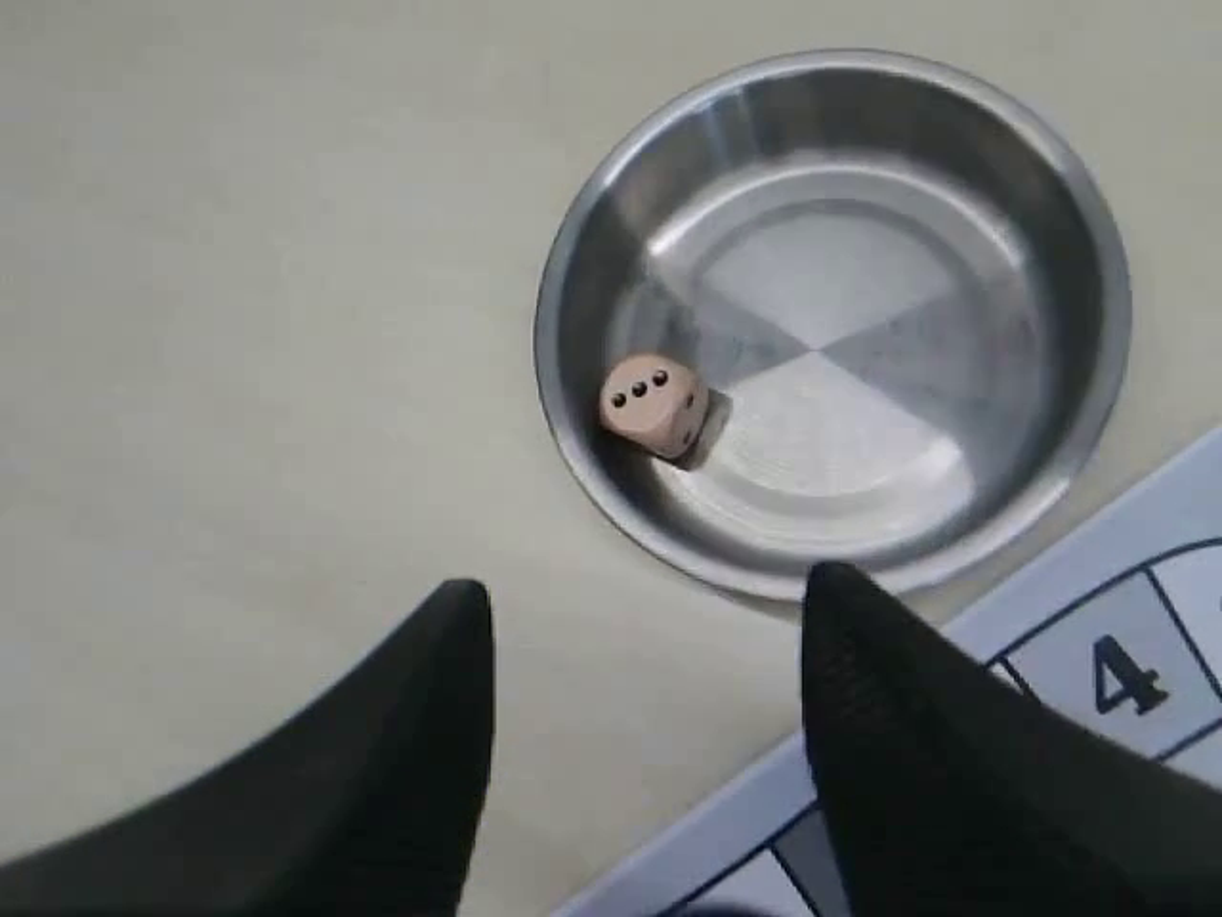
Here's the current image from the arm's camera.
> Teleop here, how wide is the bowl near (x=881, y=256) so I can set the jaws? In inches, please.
7
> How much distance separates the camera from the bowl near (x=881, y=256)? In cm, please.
33
